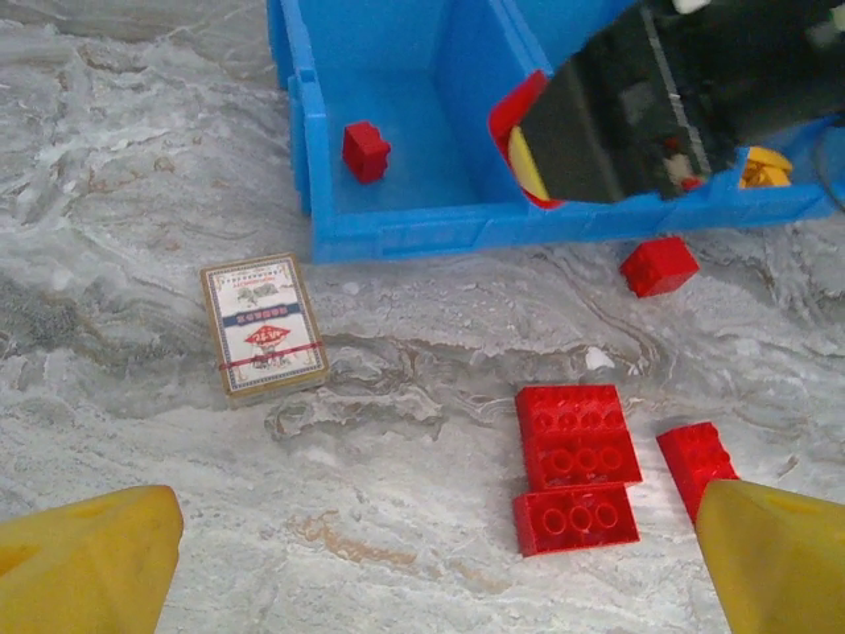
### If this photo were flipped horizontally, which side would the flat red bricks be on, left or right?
left

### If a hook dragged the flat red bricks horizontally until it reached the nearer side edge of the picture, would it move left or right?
right

